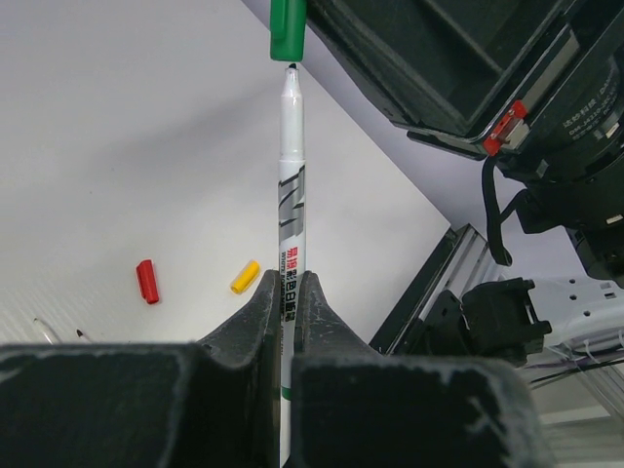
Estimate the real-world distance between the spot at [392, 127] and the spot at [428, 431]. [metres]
0.713 m

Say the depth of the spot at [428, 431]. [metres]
0.030 m

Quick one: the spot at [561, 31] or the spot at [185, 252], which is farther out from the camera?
The spot at [185, 252]

